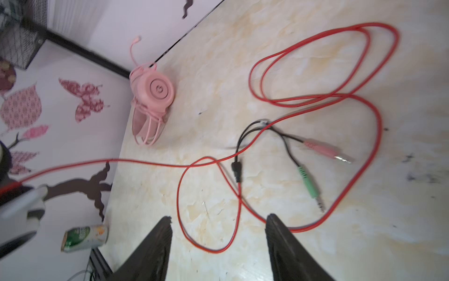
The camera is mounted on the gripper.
Prompt: Using the usual image convention with the origin at the top-left corner, which has a greater row index: the pink headset or the pink plug?
Response: The pink plug

Prompt: If the pink headset stays put and the pink plug is nudged so they touch, which way is the pink plug nudged, right or left, as the camera sees it?
Response: Left

Prompt: Hit the pink headset sideways toward the nearest side edge of the frame. Which way is that, right or left?
Response: Left

Prompt: Is the statement 'the pink plug is to the right of the gripper, as the camera sees it' false or true?
Response: True

Prompt: Applying a synthetic depth-of-field filter focused right near the lens, which would lose less detail, the pink plug or the pink headset?
Response: The pink plug

